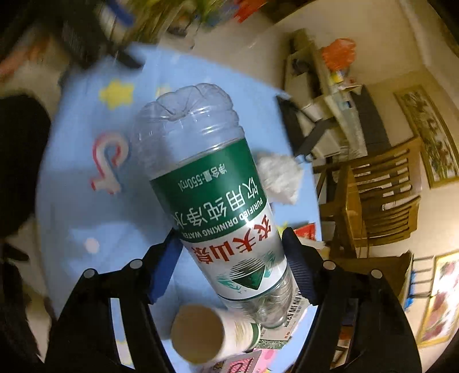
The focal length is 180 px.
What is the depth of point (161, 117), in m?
0.076
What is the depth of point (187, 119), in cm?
7.6
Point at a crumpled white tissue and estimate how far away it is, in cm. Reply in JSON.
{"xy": [280, 178], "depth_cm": 19.3}
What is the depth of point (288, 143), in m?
0.297
